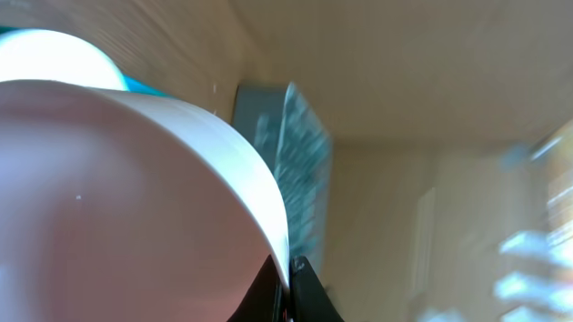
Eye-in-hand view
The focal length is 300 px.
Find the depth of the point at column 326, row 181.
1.099 m
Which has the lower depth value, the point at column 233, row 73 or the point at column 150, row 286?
the point at column 150, row 286
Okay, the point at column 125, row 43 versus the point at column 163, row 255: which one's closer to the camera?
the point at column 163, row 255
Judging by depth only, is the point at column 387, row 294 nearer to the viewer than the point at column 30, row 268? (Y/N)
N
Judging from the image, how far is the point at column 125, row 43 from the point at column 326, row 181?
0.861 m
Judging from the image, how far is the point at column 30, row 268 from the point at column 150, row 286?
0.043 m
